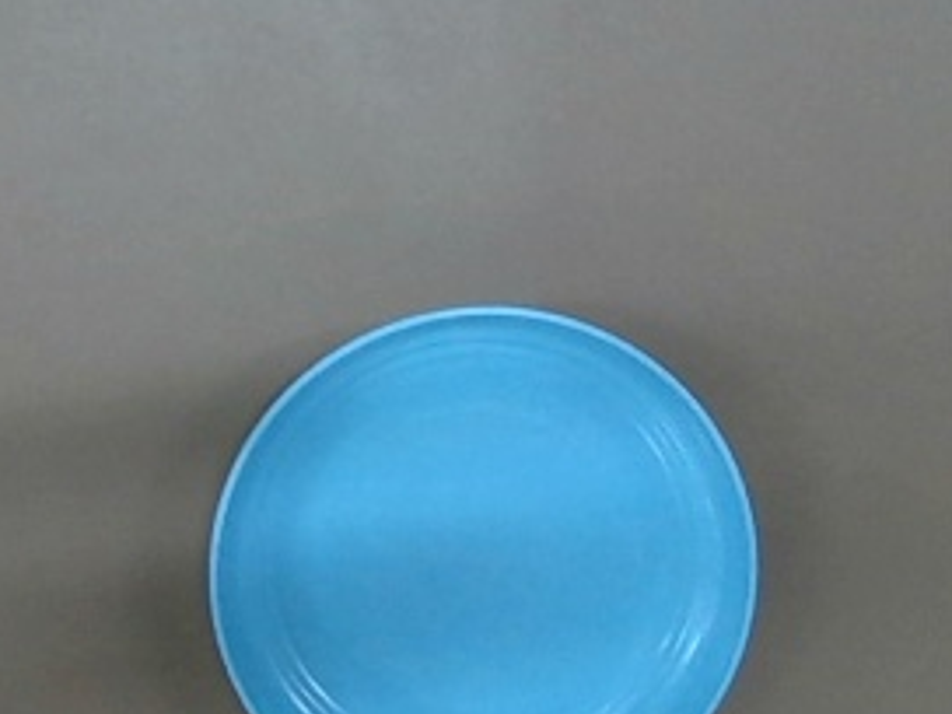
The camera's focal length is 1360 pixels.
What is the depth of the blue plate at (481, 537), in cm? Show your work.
True size ≈ 19.6 cm
Edge pixels: (211, 572), (754, 572)
Apparent size = 754 - 211 = 543 px
Distance = focal length × true size / apparent size = 1360 × 19.6 / 543 = 49.1 cm
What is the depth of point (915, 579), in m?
0.514
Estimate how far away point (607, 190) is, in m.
0.498
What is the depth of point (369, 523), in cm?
50.3
